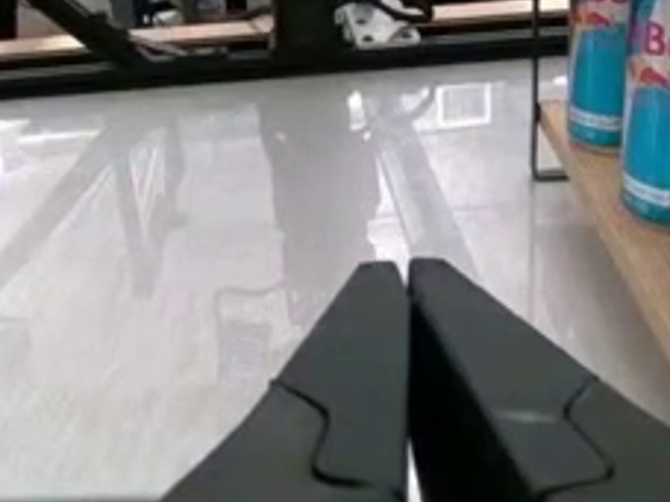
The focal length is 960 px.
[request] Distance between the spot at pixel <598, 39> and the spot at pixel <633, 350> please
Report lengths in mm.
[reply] Roughly 144 mm.
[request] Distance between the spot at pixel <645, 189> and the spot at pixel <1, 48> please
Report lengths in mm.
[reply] Roughly 615 mm.
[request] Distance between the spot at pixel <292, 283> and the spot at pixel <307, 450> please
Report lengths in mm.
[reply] Roughly 390 mm.
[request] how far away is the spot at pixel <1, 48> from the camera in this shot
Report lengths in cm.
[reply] Estimated at 80.8 cm.
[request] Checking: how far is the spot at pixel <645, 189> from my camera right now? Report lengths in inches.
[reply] It's roughly 15.1 in from the lens.
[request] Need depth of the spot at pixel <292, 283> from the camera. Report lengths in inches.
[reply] I'd say 17.9 in.
